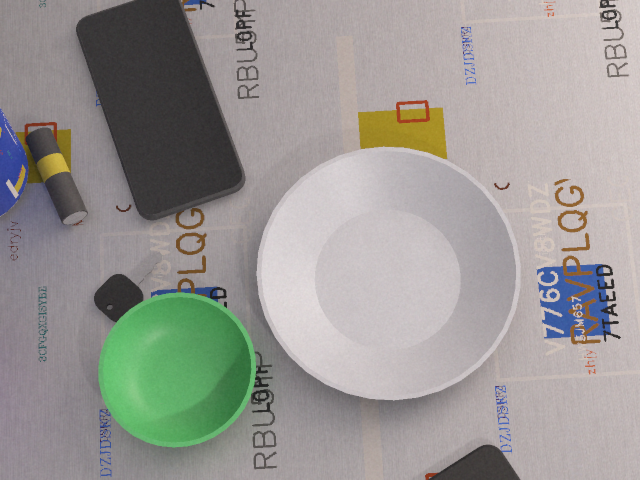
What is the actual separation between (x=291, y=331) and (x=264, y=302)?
25mm

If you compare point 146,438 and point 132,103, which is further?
point 132,103

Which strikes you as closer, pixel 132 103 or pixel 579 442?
pixel 579 442

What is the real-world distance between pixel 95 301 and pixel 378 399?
19.3cm

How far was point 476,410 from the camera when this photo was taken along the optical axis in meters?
0.93

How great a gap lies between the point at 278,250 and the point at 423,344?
110 mm

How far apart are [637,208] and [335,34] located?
23.6 centimetres

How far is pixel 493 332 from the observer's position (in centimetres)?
92.0

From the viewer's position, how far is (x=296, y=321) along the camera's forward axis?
0.93m

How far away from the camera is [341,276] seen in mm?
951

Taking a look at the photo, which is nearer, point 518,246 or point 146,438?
point 146,438

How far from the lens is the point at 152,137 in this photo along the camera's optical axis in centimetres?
97.7

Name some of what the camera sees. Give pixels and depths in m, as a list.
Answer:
- plate (388,273): 0.951 m
- bowl (177,369): 0.934 m

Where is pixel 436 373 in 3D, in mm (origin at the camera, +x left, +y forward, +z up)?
(-73, 916, -83)

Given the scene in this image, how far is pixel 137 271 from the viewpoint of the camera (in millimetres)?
955

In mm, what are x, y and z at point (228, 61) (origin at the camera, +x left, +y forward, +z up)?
(63, 1002, 122)

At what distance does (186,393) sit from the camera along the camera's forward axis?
36.57 inches

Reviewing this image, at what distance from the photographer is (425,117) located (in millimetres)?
988
